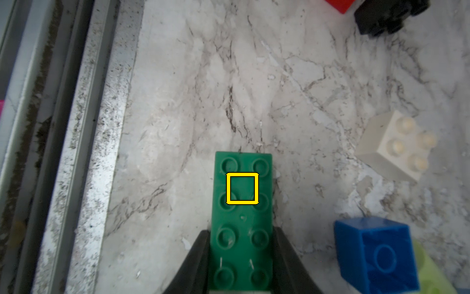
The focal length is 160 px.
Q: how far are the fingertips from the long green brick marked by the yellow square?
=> 32 millimeters.
